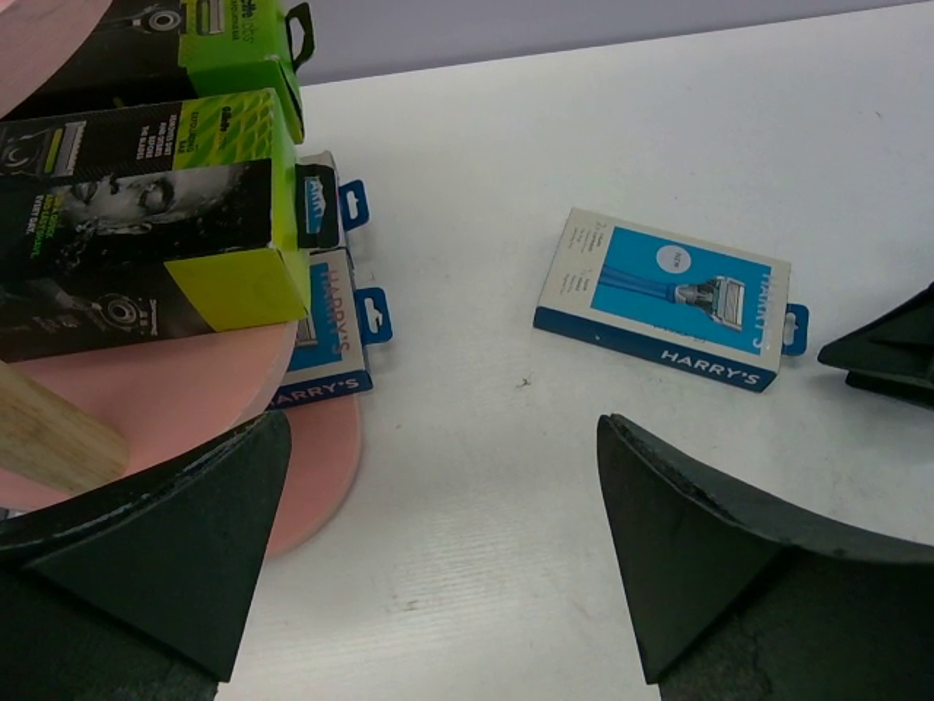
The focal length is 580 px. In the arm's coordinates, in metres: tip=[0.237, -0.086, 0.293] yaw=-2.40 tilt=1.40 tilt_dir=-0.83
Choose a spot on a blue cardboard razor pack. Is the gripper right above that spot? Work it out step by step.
Blue cardboard razor pack: pixel (692, 305)
Going straight down, the gripper lands at: (467, 584)
Gap right in the picture ≈ 0.177 m
Gap up in the picture ≈ 0.202 m
Picture right, in the arm's axes = (cos(yaw), sin(yaw)) = (cos(-2.40), sin(-2.40)) = (-0.737, -0.675)
Picture up, in the arm's axes = (-sin(yaw), cos(yaw)) = (0.675, -0.737)
Move = gap right * picture right + gap up * picture up = 0.177 * (-0.737, -0.675) + 0.202 * (0.675, -0.737) = (0.006, -0.268) m
Target = tip + move = (0.237, -0.086) + (0.006, -0.268) = (0.243, -0.354) m
Length of the move = sqrt(0.006^2 + (-0.268)^2) = 0.268 m
Lined up (within 0.02 m)? 0.268 >= 0.02, so no
